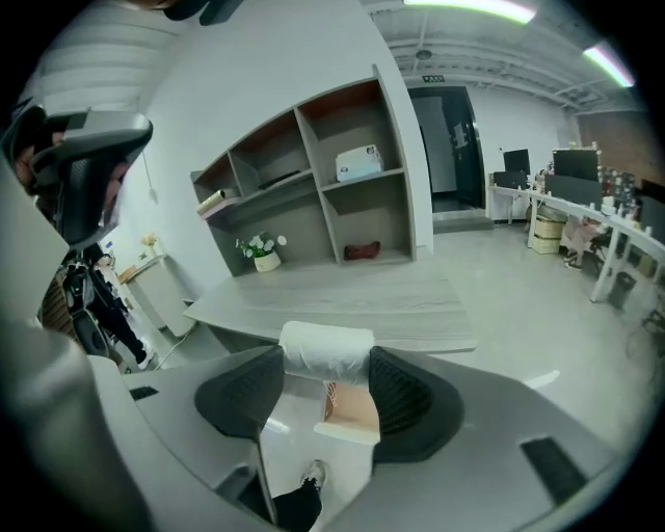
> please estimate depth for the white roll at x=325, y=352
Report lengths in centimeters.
9.3 centimeters
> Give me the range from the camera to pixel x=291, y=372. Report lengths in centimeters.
9.5 centimeters
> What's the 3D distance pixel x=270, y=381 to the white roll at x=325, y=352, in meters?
0.038 meters
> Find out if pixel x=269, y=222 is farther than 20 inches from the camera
yep
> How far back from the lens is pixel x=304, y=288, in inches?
18.6 inches
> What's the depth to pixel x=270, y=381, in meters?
0.075 meters
